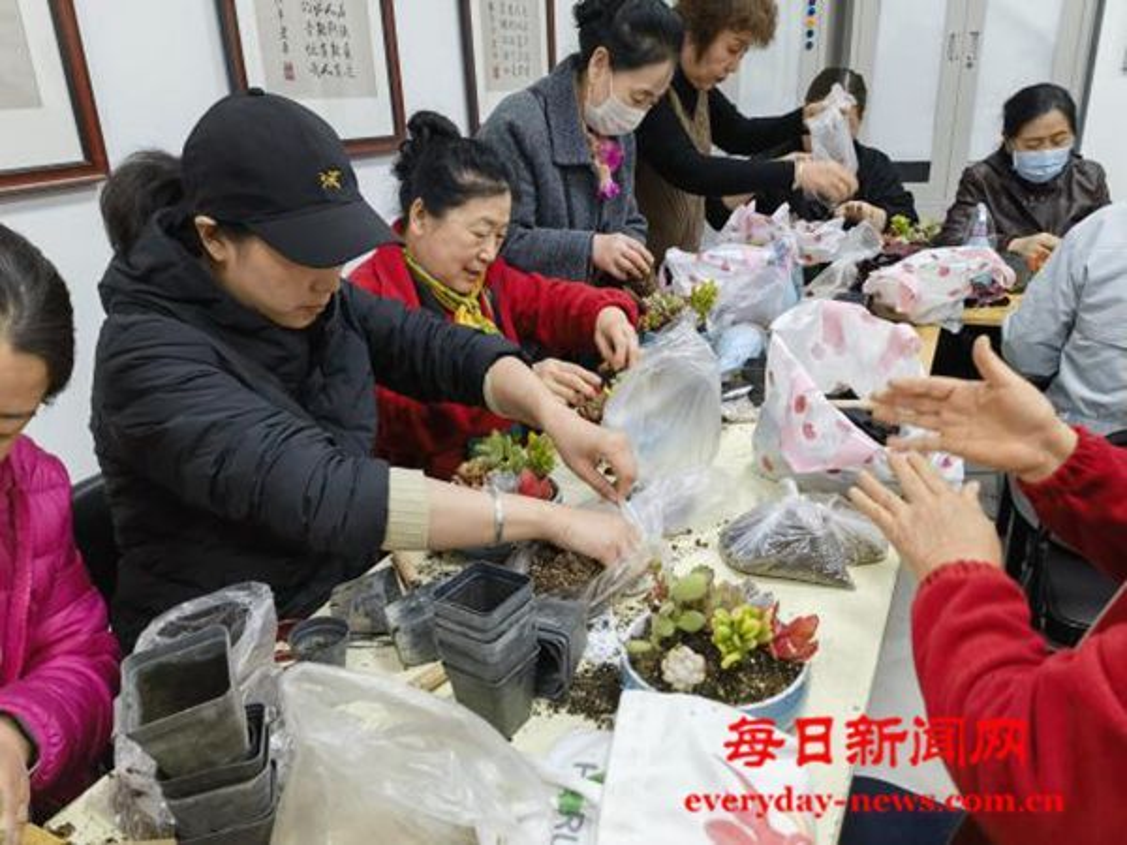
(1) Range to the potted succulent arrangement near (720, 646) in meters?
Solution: 1.089 metres.
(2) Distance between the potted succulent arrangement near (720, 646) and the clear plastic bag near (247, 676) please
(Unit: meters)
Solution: 0.455 metres.
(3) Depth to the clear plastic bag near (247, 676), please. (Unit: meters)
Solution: 1.056 metres.
